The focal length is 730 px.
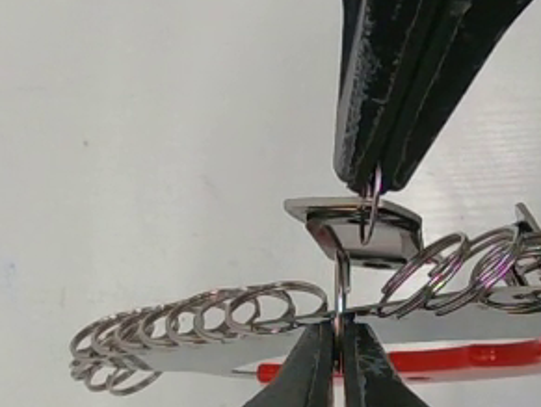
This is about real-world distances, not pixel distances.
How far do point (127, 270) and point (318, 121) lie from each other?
0.125m

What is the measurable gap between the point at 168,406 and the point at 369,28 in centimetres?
29.6

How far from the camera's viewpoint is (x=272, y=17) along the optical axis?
399 mm

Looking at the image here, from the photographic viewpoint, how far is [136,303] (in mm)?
380

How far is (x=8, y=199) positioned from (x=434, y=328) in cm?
33.3

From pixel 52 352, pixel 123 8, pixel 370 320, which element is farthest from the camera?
pixel 123 8

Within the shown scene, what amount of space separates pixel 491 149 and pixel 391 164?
9.56 inches

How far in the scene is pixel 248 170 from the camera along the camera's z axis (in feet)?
1.250

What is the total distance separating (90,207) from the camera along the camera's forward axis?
15.86 inches

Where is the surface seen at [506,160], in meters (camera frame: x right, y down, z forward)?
(0.113, -0.021, 0.343)

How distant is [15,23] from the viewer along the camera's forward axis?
17.66 inches

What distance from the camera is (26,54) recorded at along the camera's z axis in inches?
17.36

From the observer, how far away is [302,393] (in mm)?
103

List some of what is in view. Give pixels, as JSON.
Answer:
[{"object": "black-rimmed key", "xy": [352, 229]}, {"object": "keyring", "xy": [212, 322]}]

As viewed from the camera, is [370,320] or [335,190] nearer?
[370,320]

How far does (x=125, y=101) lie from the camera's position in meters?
0.413

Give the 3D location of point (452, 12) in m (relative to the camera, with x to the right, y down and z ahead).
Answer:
(0.024, -0.025, 0.096)

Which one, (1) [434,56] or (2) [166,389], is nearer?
(1) [434,56]
